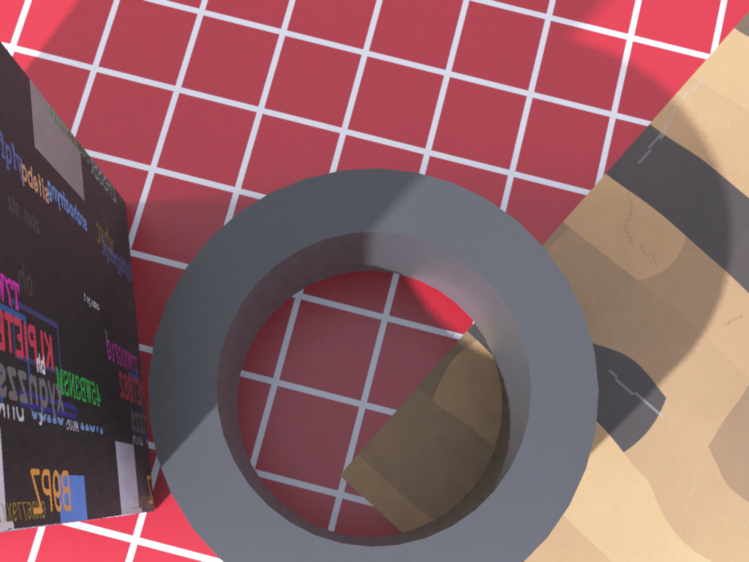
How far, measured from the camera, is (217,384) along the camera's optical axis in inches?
9.95

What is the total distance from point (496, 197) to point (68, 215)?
132 millimetres

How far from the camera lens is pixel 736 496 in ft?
0.974

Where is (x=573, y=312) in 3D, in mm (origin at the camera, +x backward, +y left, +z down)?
(-257, -49, 8)

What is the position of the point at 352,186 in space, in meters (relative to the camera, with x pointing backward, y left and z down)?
(-0.262, 0.006, -0.024)

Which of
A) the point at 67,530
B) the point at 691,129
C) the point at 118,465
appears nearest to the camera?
the point at 118,465

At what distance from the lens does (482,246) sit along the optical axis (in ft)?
0.852

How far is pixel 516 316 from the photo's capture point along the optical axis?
25.6 centimetres

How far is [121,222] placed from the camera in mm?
298

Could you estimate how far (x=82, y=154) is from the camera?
0.257m

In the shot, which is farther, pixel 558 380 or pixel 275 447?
pixel 275 447

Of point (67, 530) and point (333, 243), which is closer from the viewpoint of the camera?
point (333, 243)

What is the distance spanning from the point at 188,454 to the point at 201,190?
9.3 cm

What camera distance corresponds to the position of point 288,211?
0.853ft

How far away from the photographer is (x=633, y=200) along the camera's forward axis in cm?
31.3

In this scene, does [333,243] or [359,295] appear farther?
[359,295]

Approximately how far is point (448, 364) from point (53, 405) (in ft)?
0.428

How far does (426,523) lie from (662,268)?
0.334 feet

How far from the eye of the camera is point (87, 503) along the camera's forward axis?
0.218 metres

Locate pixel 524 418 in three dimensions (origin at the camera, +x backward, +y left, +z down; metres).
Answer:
(-0.257, -0.037, 0.034)

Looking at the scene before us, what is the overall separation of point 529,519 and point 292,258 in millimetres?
86

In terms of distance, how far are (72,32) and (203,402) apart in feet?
0.445

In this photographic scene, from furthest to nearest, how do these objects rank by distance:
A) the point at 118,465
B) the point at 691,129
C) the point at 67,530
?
the point at 691,129 → the point at 67,530 → the point at 118,465
